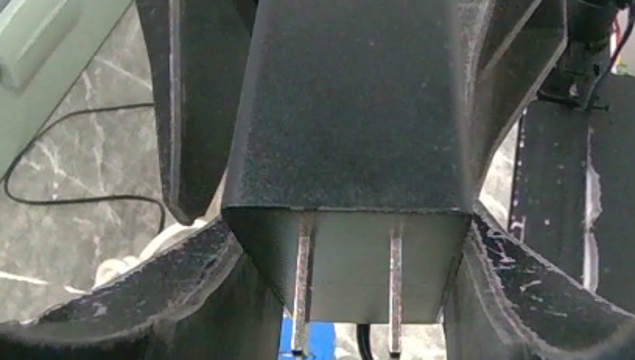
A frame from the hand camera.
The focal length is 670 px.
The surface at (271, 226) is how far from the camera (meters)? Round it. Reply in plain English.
The surface at (271, 226) sits about 0.09 m away.
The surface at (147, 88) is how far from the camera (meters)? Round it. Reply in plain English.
The surface at (147, 88) sits about 0.62 m away.
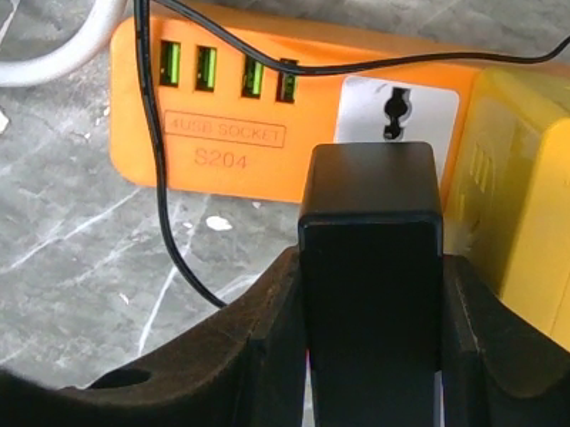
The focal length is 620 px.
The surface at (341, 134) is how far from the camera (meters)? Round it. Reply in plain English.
The surface at (341, 134) sits about 0.18 m away.
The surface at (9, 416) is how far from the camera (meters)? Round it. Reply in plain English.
The surface at (9, 416) sits about 0.04 m away.
